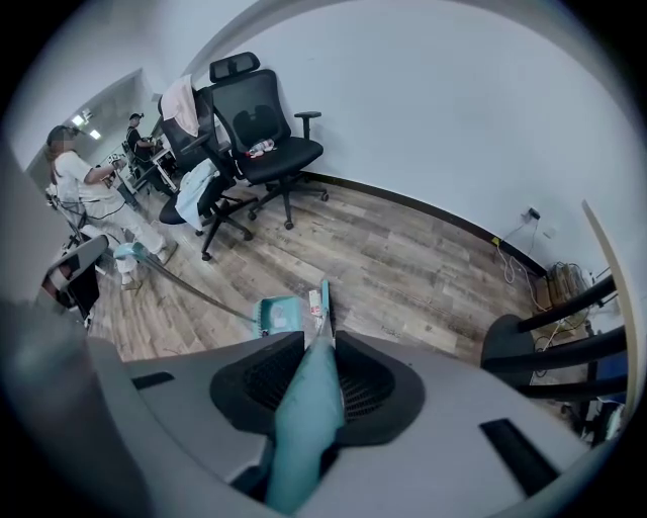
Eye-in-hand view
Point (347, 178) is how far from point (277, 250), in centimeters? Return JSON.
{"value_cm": 83}
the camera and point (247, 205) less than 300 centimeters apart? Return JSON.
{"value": true}
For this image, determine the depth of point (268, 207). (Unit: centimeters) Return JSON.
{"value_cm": 126}
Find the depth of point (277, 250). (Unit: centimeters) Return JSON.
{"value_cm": 100}
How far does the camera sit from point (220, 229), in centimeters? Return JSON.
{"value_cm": 121}
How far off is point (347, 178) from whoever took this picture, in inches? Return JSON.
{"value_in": 47}
